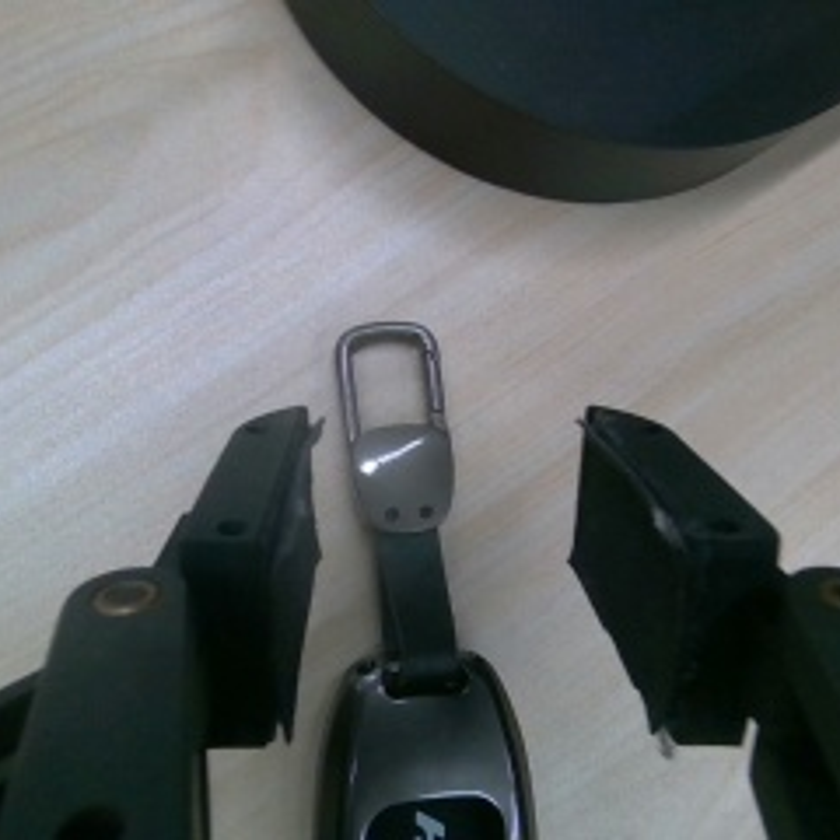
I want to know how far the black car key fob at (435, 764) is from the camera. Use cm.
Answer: Close to 13 cm.
